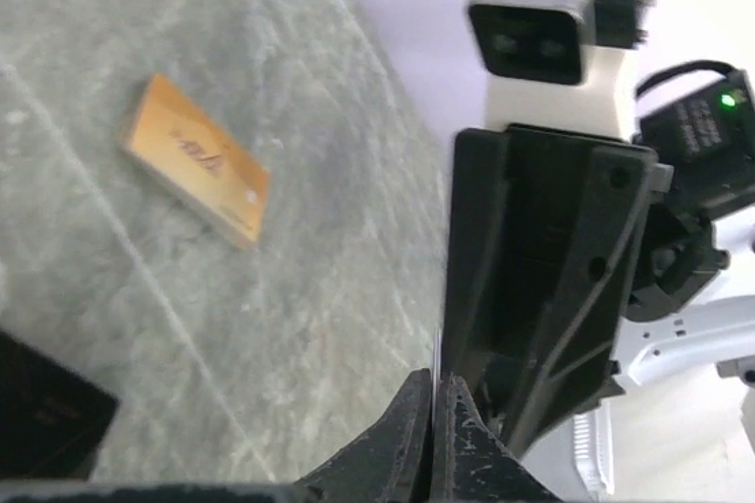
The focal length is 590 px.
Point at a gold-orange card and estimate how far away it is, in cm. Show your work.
Pixel: (199, 162)
Edges: (138, 107), (262, 218)
Apparent size = √((262 - 138)² + (218 - 107)²) = 166 px
Actual size ≈ 8.6 cm
Distance = focal length · actual size / apparent size = 590 · 8.6 / 166 = 30.6 cm
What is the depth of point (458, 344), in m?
0.211
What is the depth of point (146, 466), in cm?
25.4
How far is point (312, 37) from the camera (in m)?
0.475
